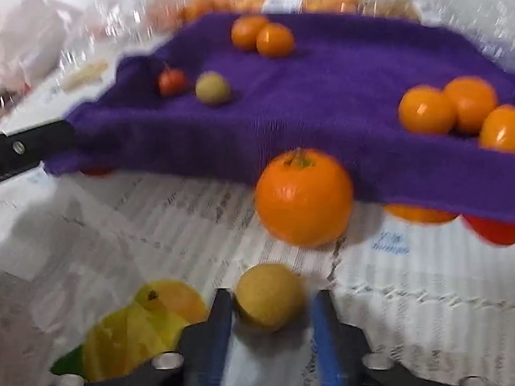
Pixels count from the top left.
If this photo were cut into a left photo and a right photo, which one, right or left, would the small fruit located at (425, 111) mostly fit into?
right
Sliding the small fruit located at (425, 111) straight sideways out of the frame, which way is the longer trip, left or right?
left
